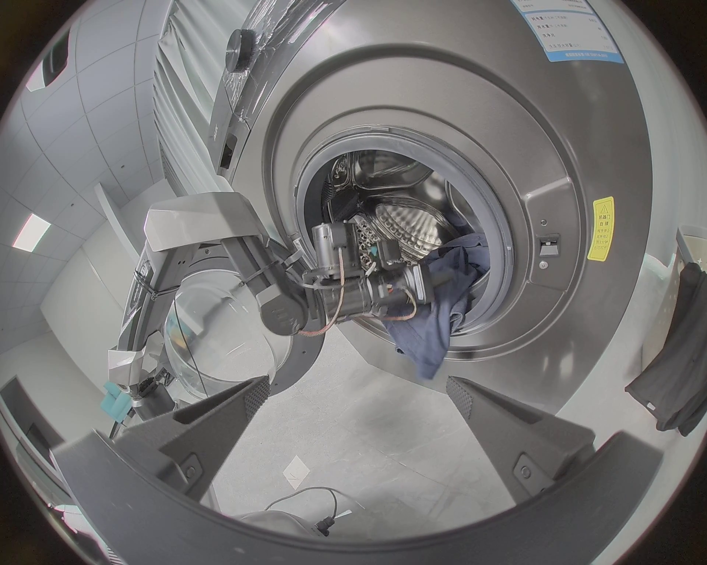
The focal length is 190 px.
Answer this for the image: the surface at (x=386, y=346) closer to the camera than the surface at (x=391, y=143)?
no

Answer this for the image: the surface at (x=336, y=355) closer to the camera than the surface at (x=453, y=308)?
no

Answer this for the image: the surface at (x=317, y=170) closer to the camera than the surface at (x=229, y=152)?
yes

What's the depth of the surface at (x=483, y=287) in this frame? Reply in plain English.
The camera is separated from the surface at (x=483, y=287) by 0.249 m.

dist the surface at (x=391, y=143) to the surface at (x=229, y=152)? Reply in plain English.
The surface at (x=391, y=143) and the surface at (x=229, y=152) sit about 0.320 m from each other.

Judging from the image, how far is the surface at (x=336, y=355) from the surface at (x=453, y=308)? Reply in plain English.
Going straight from the surface at (x=336, y=355) to the surface at (x=453, y=308) covers 0.682 m.

